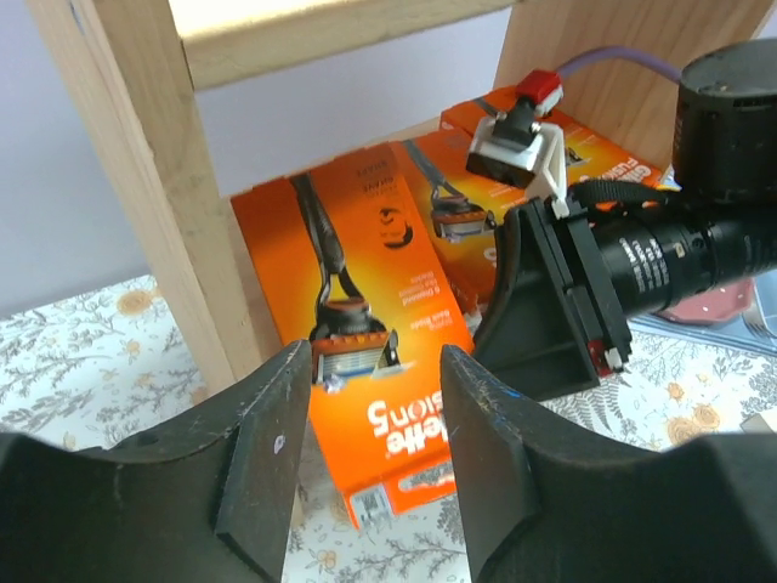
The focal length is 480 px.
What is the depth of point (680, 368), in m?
0.564
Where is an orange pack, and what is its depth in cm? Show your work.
Location: (352, 278)
Edges: (313, 168), (434, 498)
Apparent size = sqrt((434 - 313)^2 + (498 - 168)^2) = 351 px
Physical size ≈ 19.4 cm
Depth = focal length * physical size / apparent size = 480 * 19.4 / 351 = 26.5 cm
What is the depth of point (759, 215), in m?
0.236
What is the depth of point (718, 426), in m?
0.518
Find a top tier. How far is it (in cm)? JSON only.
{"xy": [236, 39], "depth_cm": 11.8}
